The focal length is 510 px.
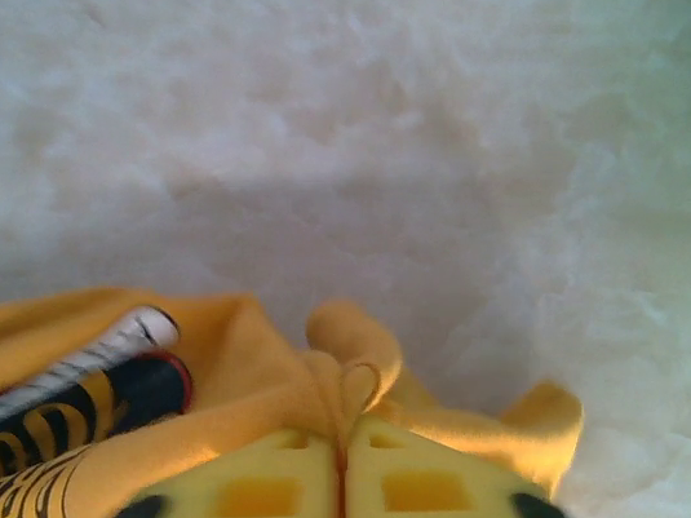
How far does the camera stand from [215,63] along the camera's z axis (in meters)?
0.33

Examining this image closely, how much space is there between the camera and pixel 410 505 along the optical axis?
0.239 ft

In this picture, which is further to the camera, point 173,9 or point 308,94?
point 173,9

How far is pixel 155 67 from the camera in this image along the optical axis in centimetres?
34.0

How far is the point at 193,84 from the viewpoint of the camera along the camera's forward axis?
0.33 metres

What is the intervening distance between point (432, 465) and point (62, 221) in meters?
0.33

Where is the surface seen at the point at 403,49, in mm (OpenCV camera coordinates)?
(35, -127, 307)

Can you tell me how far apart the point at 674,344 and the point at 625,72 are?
14.7 centimetres

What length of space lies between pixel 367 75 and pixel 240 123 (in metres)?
0.08

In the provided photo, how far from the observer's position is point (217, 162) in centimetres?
31.3

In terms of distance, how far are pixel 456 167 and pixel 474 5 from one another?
0.347 ft

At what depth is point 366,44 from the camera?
1.026ft

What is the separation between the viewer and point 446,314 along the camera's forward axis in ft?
0.87

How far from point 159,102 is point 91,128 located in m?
0.05

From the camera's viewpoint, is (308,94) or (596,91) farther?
(308,94)

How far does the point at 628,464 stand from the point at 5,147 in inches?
16.66

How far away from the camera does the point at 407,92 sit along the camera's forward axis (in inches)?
11.81

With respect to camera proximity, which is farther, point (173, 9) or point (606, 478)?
point (173, 9)

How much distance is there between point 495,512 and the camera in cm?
6.1

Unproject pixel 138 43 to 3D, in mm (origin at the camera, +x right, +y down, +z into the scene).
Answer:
(-145, -151, 348)

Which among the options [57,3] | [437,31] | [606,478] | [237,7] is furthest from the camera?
[57,3]

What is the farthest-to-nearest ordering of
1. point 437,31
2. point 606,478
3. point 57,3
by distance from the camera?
point 57,3 → point 437,31 → point 606,478

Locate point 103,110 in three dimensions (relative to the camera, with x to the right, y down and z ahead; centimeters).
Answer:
(-16.5, -10.1, 34.0)
